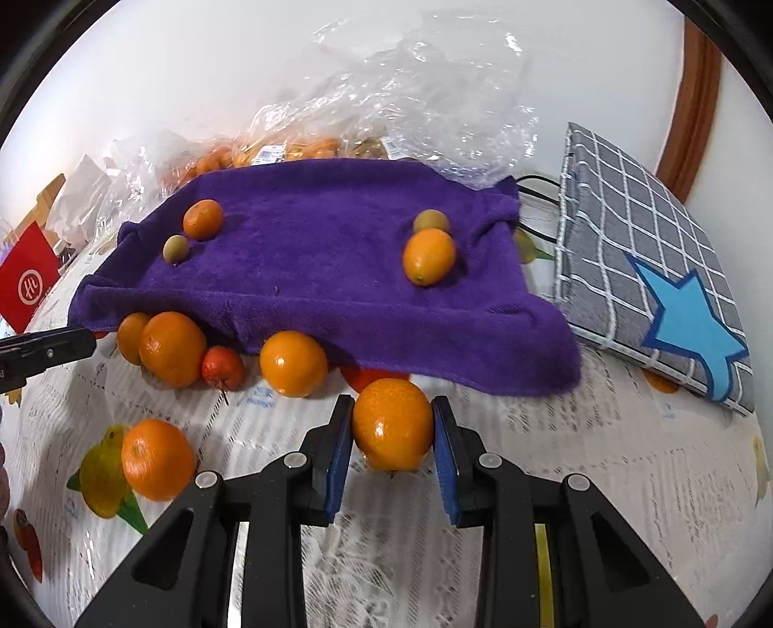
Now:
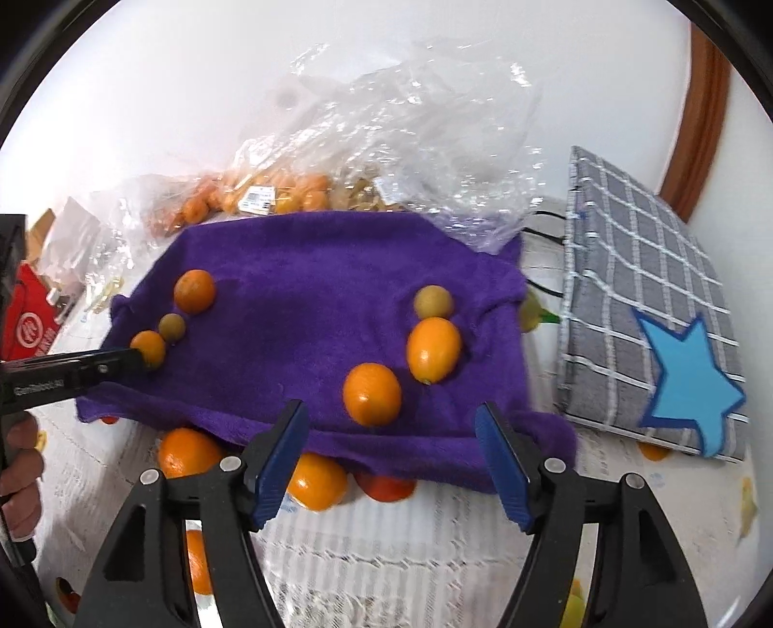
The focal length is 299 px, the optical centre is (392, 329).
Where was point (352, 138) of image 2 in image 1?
[362, 105]
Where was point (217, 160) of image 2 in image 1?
[231, 128]
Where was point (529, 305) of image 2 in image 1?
[524, 244]
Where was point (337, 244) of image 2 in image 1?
[343, 187]
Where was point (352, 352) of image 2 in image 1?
[350, 263]
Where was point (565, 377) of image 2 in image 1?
[561, 292]
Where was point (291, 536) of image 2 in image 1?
[264, 433]
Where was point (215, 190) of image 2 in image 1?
[229, 151]
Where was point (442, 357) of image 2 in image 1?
[436, 260]
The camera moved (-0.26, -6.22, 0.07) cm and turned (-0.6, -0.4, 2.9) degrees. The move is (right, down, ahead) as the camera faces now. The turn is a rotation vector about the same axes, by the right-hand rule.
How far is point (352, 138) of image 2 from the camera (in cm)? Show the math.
Same point in image 1: (362, 105)
Lens distortion: too large to triangulate
Depth ≈ 30.3 cm
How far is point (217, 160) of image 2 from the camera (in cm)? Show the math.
Same point in image 1: (231, 128)
Lens distortion: too large to triangulate
Depth ≈ 36.8 cm
